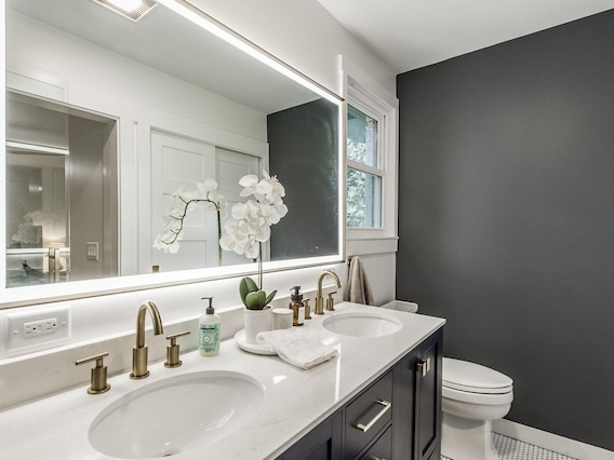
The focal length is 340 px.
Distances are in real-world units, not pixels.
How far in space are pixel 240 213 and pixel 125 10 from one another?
689mm

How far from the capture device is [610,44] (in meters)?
1.77

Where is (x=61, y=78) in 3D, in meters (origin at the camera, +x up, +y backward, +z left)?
(0.39, -0.91, 0.64)

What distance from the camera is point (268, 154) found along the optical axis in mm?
1503

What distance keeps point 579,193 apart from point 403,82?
136cm

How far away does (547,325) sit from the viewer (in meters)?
1.95

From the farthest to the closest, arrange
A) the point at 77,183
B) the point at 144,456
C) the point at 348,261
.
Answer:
the point at 348,261
the point at 77,183
the point at 144,456

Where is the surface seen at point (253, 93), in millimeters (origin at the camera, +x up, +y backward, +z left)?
(576, -1454, 224)

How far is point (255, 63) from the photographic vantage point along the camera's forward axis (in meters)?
1.44

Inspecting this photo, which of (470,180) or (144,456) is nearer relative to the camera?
(144,456)

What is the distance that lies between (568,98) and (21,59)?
2418 mm

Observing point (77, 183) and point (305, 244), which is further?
point (305, 244)

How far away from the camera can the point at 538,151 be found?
6.46ft

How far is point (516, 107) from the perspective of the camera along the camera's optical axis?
6.70ft

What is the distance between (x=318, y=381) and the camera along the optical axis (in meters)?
0.89

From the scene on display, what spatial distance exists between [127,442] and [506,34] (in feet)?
8.52

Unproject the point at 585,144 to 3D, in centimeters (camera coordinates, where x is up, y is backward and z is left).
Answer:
(47, -184, -153)

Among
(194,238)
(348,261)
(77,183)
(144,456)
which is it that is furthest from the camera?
(348,261)

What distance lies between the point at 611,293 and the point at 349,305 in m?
1.39

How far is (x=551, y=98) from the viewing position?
1934 mm

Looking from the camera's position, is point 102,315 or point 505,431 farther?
point 505,431

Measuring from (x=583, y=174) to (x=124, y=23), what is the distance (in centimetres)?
224

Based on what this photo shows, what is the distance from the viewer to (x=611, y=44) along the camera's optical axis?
1770 millimetres
